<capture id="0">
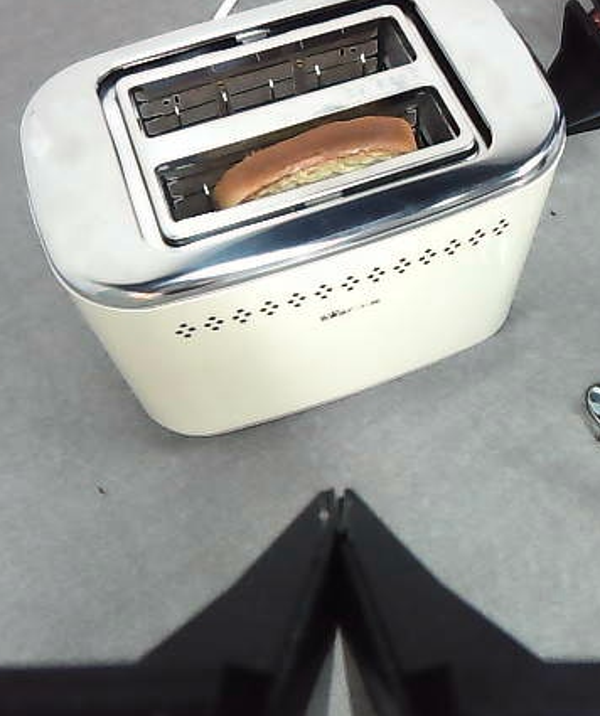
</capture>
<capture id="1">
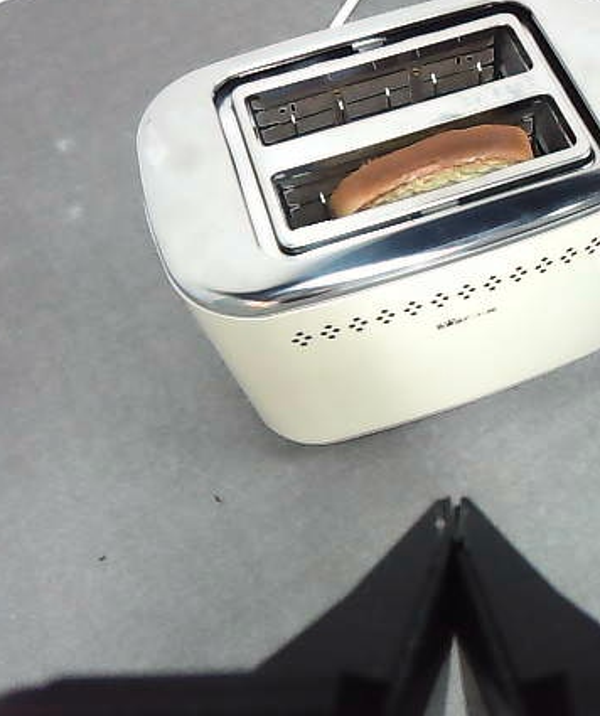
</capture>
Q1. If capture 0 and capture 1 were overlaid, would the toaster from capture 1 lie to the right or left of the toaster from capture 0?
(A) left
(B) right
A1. B

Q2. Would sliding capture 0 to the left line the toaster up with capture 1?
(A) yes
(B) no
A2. B

